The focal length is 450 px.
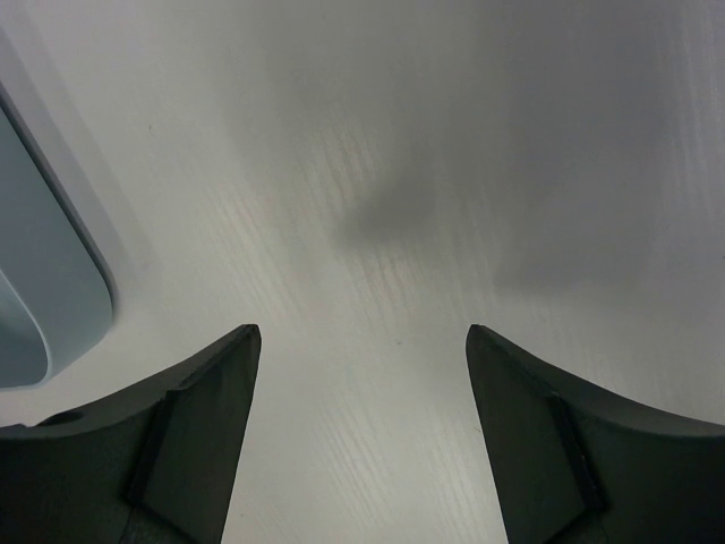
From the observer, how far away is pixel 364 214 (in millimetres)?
165

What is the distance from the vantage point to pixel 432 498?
0.223 metres

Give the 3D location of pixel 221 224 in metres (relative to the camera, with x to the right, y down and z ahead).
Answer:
(-0.061, -0.022, 0.186)

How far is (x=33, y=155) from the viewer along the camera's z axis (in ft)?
0.657

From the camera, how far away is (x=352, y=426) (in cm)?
21.7

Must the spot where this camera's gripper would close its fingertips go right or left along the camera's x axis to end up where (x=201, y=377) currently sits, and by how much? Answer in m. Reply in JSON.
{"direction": "left", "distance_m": 0.035}

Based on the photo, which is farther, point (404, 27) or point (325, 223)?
point (325, 223)

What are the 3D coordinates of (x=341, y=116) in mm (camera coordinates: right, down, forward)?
(-9, -55, 151)

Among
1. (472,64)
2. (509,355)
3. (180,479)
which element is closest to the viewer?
(180,479)

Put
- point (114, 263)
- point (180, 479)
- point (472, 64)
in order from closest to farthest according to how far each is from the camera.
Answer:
point (180, 479) → point (472, 64) → point (114, 263)

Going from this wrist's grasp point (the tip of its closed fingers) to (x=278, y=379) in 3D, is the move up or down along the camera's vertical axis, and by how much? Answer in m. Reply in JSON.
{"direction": "down", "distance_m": 0.031}

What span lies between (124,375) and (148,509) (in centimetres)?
21.0

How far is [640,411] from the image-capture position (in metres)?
0.076

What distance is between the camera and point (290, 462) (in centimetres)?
24.5

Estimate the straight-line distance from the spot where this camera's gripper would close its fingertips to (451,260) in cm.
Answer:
4.3

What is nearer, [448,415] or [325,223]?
[325,223]

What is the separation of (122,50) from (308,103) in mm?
77

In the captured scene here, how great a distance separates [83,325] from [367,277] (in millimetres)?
144

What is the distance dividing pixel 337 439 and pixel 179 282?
4.30 inches

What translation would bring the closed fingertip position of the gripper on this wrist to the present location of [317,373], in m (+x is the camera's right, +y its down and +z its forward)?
(-0.021, 0.026, 0.059)

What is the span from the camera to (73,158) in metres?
0.194

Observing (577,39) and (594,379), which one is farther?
(594,379)

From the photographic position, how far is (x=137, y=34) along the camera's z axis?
159 mm

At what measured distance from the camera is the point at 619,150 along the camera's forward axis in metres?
0.130

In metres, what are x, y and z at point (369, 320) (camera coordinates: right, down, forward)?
(0.001, 0.018, 0.185)

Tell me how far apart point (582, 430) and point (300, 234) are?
12.9 cm

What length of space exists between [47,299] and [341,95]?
6.28 inches
